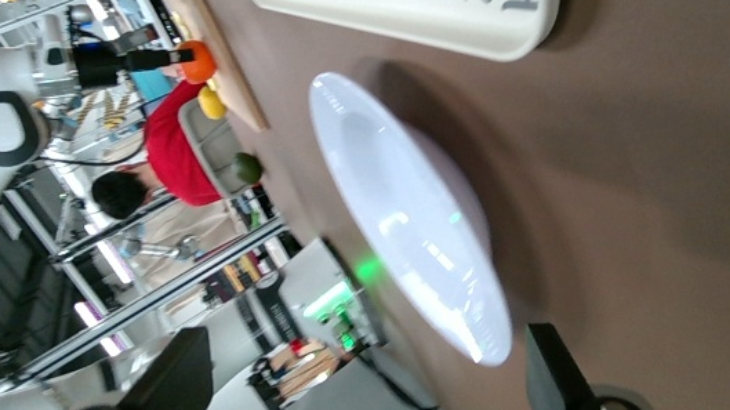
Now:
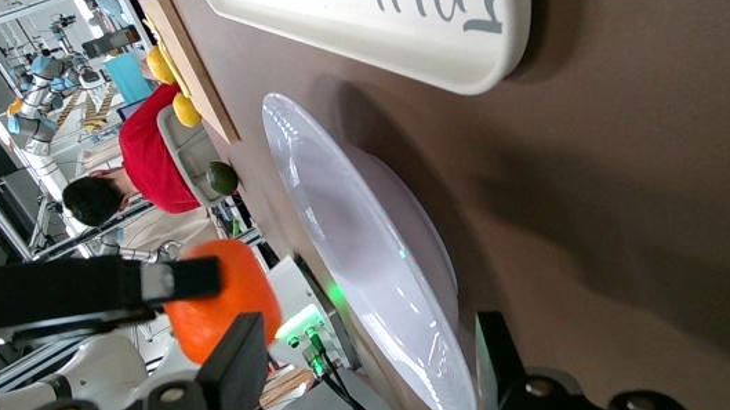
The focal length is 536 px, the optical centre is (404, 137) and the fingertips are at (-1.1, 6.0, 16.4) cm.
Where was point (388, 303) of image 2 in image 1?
[426, 262]
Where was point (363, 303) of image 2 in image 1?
[402, 264]
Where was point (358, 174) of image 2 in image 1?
[410, 136]
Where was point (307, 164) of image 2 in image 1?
[353, 139]
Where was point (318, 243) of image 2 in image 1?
[359, 212]
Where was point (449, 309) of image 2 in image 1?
[490, 259]
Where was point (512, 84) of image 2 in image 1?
[543, 53]
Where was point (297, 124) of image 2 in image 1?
[348, 100]
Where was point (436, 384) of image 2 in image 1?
[474, 328]
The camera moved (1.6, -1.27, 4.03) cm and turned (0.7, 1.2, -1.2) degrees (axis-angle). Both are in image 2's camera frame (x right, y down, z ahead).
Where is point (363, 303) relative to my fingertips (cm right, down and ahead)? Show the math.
Same point in image 1: (402, 264)
Lens distortion: small
Without the rotation = (402, 264) rotated by (-0.7, -1.2, 1.2) degrees = (388, 271)
Shift in y = 271 - 303 = -32 px
Pixels from centre = 271 - 137 = 134 px
Depth = (focal length * move down - pixels from centre * move ahead) / shift = (536 * (-1.27) - 134 * 4.03) / (-32) = (-680.72 - 540.02) / (-32) = -1220.74 / (-32) = 38.1 cm
Right of the camera = (x - centre x) * depth / focal length = (363 - 404) * 38.1 / 536 = -2.9 cm
Down from the camera = (y - centre y) * depth / focal length = (303 - 137) * 38.1 / 536 = 11.8 cm
Offset = (right, down, depth) - fingertips = (-2.9, 11.8, 38.1) - (-1.1, 6.0, 16.4) = (-1.8, 5.8, 21.7) cm
Is that point where the fingertips would close? no
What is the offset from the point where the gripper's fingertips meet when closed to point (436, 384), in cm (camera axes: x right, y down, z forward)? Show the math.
Same point in image 1: (474, 328)
Lens distortion: small
Without the rotation = (474, 328) rotated by (-0.7, -1.2, 1.2) degrees = (459, 336)
Shift in y = 336 - 384 = -48 px
Pixels from centre = 336 - 137 = 199 px
Depth = (focal length * move down - pixels from centre * move ahead) / shift = (536 * (-1.27) - 199 * 4.03) / (-48) = (-680.72 - 801.97) / (-48) = -1482.69 / (-48) = 30.9 cm
Right of the camera = (x - centre x) * depth / focal length = (436 - 404) * 30.9 / 536 = 1.8 cm
Down from the camera = (y - centre y) * depth / focal length = (384 - 137) * 30.9 / 536 = 14.2 cm
Offset = (right, down, depth) - fingertips = (1.8, 14.2, 30.9) - (-1.1, 6.0, 16.4) = (2.9, 8.2, 14.5) cm
Is that point where the fingertips would close? no
